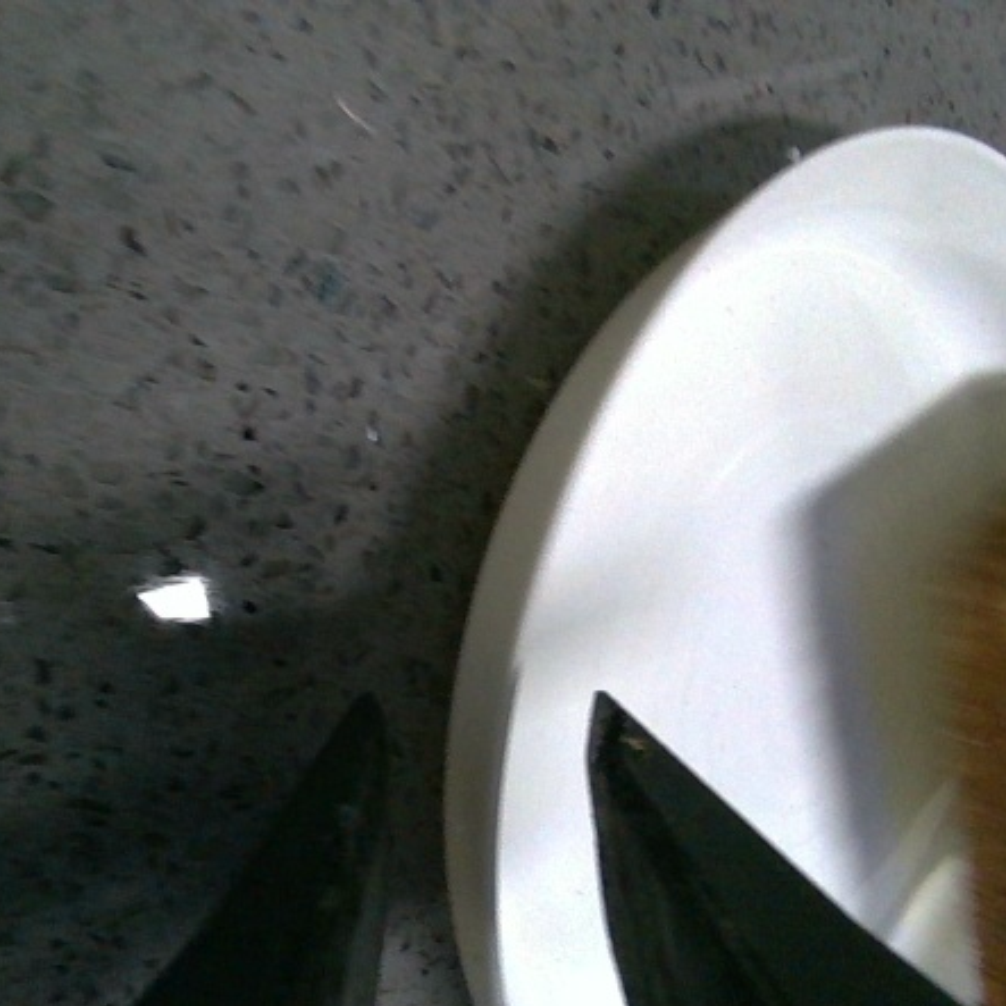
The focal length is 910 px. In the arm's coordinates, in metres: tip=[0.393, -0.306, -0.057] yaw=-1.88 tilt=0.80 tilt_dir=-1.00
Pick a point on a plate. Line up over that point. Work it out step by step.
Plate: at (755, 475)
Where the gripper would land: (473, 721)
Offset right in the image ≈ 0.058 m
Offset up in the image ≈ 0.034 m
Image right, in the arm's axes = (cos(yaw), sin(yaw)) = (cos(-1.88), sin(-1.88)) = (-0.304, -0.953)
Image up, in the arm's axes = (-sin(yaw), cos(yaw)) = (0.953, -0.304)
Move = offset right × image right + offset up × image up = 0.058 × (-0.304, -0.953) + 0.034 × (0.953, -0.304) = (0.015, -0.066) m
Target = tip + move = (0.393, -0.306) + (0.015, -0.066) = (0.408, -0.372) m
Length of the move = √(0.015² + (-0.066)²) = 0.068 m
Lined up already (within 0.02 m)? 0.068 ≥ 0.02, so no
